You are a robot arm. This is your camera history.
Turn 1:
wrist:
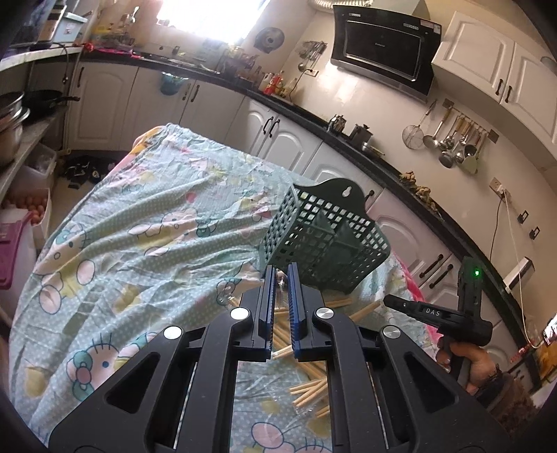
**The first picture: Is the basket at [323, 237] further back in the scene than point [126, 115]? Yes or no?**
No.

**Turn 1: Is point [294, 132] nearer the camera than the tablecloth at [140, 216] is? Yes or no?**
No.

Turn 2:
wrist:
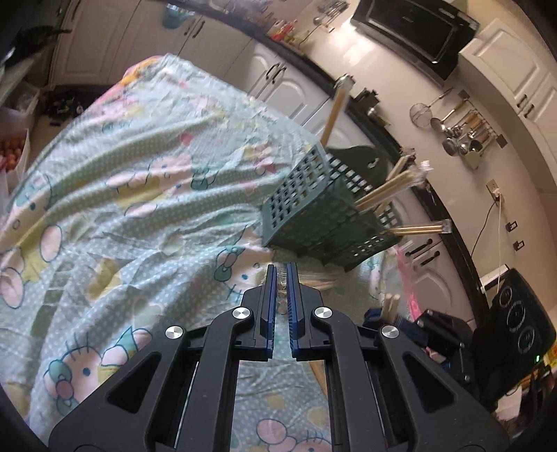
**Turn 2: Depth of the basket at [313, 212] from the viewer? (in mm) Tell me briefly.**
It's roughly 223 mm from the lens.

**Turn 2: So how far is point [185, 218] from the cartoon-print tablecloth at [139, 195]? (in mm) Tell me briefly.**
Around 57 mm, point to point.

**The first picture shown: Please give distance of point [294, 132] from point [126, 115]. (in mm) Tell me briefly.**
Somewhere around 1067 mm.

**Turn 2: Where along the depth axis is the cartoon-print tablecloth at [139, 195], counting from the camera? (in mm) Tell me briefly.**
It's roughly 183 mm from the lens.

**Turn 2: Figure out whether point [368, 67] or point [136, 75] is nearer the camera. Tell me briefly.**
Point [136, 75], I think.

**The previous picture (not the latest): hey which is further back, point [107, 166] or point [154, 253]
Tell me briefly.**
I think point [107, 166].

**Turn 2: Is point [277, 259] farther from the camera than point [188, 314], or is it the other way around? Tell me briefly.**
It would be point [277, 259].

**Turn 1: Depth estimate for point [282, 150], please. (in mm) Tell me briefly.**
Around 1187 mm.

